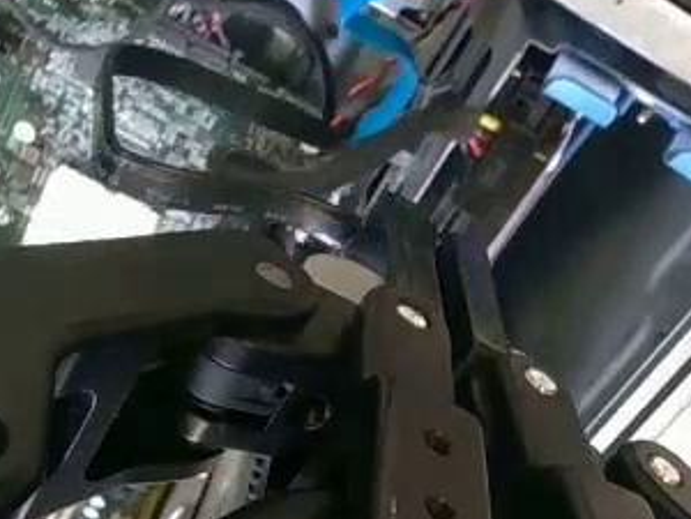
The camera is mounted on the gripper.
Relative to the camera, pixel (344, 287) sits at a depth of 130 millimeters.
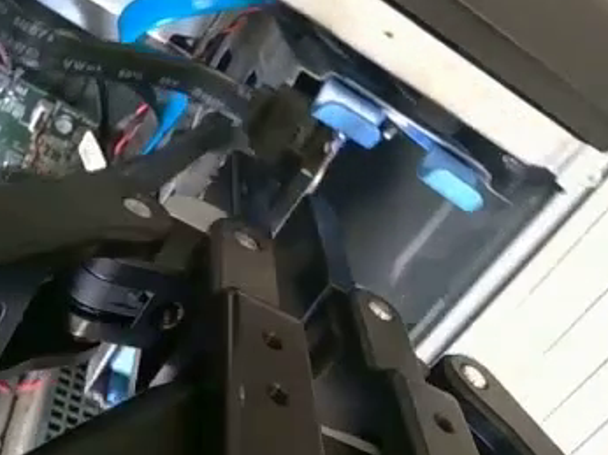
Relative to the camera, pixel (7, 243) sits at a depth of 87 millimeters.
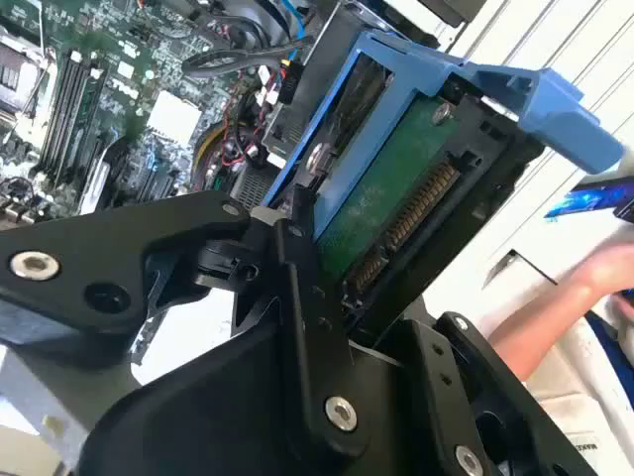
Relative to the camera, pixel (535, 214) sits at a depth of 501 millimeters.
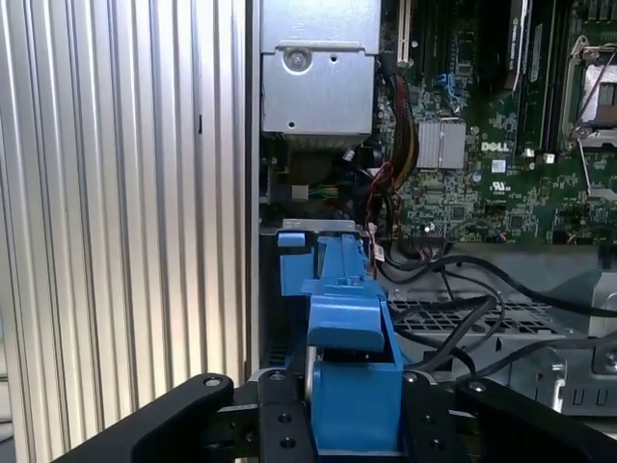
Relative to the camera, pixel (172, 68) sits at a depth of 370 millimeters.
